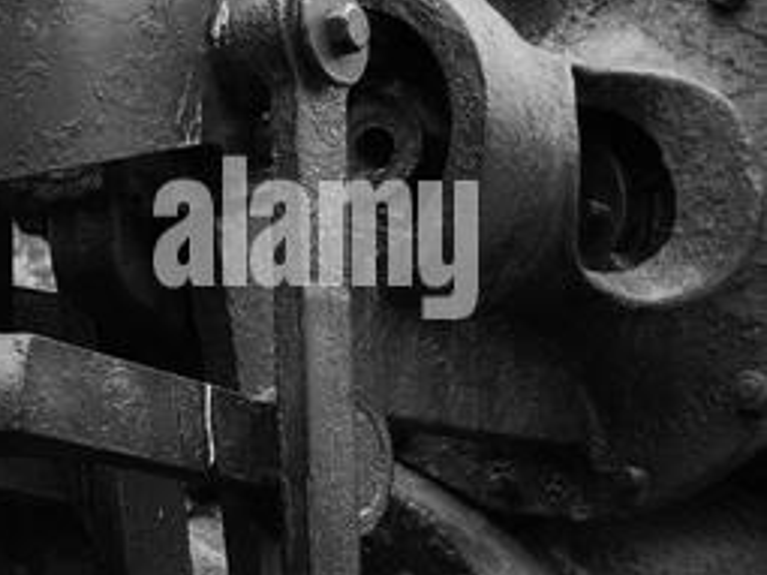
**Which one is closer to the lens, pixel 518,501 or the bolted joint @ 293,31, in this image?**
The bolted joint @ 293,31.

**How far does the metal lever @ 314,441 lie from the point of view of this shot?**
Estimated at 1.9 m.

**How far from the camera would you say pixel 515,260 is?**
Depth: 2.2 m.

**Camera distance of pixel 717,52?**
That's 2.4 m.

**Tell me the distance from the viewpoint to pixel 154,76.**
About 1.9 m from the camera.

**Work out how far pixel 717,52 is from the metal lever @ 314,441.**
It comes to 0.6 m.

